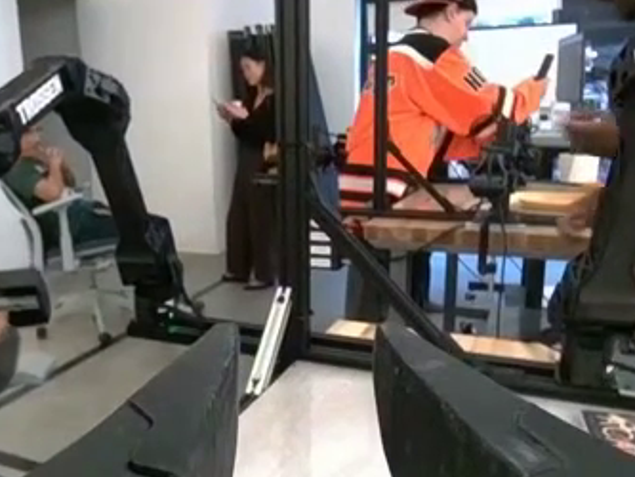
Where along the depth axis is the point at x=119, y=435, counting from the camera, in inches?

Maybe 2.6 in.

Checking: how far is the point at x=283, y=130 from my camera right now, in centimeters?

That's 80.6 cm.

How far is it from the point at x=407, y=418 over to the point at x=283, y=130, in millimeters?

Best guess: 740 mm.

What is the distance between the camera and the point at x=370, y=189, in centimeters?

Depth: 208.4 cm.

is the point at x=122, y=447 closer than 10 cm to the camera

yes

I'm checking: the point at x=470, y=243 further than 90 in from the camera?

no

